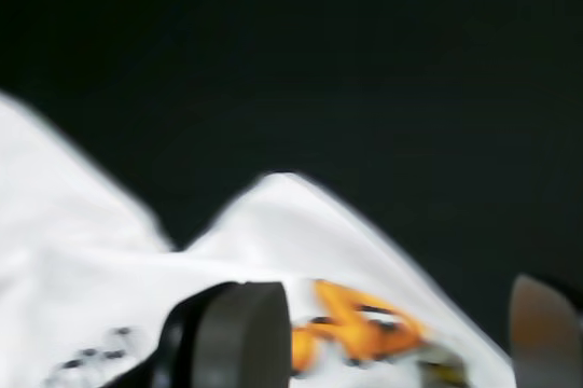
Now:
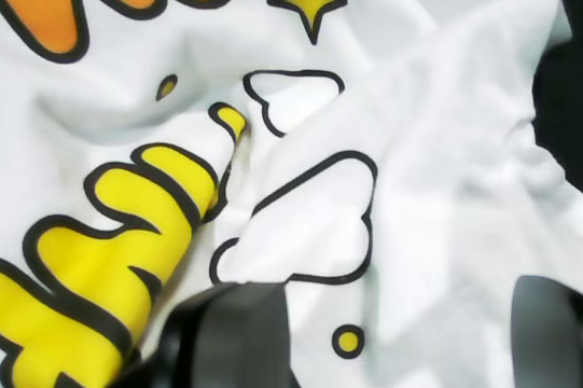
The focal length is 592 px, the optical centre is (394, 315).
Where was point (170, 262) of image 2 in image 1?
out of view
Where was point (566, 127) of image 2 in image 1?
[498, 325]
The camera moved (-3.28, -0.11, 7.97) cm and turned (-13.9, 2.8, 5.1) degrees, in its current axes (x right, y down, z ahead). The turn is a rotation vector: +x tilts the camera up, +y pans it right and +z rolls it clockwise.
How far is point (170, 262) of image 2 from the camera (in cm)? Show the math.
In image 1: out of view, so can't triangulate
Depth ≈ 18.8 cm
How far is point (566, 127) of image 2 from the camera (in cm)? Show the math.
In image 1: (498, 325)
Lens distortion: small
Corrected for the turn = (498, 325) rotated by (13.9, -2.8, -5.1) degrees = (465, 171)
Disparity in x = 465 - 566 = -101 px
Pixels from centre = 465 - 394 = 71 px
Depth = (focal length × move right - pixels from centre × move ahead) / disparity = (592 × (-3.28) - 71 × 7.97) / (-101) = (-1941.76 - 565.87) / (-101) = -2507.63 / (-101) = 24.8 cm
